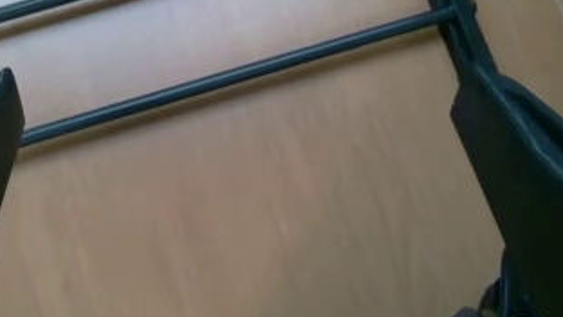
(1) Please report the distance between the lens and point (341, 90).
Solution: 29.5 inches
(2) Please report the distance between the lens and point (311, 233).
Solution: 28.5 inches
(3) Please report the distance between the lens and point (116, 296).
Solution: 26.7 inches
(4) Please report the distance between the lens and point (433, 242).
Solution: 29.4 inches
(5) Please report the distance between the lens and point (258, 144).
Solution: 28.6 inches
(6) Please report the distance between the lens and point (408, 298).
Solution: 28.9 inches
